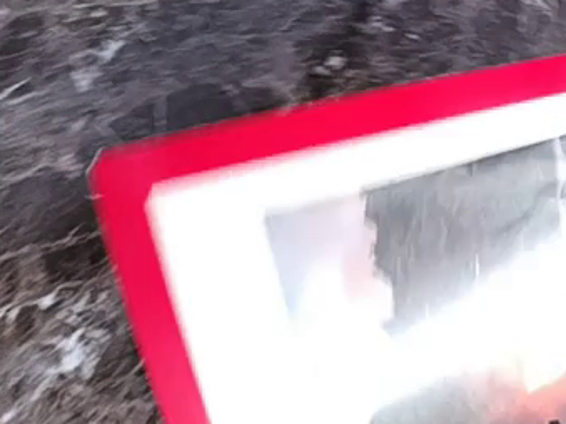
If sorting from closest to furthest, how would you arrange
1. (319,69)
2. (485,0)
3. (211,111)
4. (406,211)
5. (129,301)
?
(129,301)
(406,211)
(211,111)
(319,69)
(485,0)

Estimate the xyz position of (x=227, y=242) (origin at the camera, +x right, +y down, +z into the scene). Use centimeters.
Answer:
(-2.4, 1.4, 25.1)

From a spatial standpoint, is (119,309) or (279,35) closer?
(119,309)

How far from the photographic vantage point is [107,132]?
1.131ft

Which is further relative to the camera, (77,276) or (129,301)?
(77,276)

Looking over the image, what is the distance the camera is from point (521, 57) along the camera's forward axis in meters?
0.457

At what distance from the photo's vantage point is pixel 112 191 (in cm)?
24.0

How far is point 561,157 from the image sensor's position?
27.7 centimetres

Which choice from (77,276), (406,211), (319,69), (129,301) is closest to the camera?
(129,301)

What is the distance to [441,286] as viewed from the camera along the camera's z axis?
0.271 metres

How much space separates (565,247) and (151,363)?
21.8 centimetres

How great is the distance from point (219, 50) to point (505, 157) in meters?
0.205

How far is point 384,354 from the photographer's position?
0.269 meters

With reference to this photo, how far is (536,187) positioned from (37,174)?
0.935ft

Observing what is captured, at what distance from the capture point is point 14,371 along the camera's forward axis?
11.77 inches

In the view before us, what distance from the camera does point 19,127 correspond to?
0.329 m

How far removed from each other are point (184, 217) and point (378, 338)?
0.352 feet

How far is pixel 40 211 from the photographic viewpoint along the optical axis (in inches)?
12.72

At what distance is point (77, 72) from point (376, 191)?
0.692 feet

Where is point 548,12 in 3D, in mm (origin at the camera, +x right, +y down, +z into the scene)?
(253, -187, 482)

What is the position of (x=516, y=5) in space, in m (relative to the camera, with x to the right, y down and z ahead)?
(0.214, -0.187, 0.471)

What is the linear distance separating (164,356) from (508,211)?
18.0cm

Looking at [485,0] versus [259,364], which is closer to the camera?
[259,364]
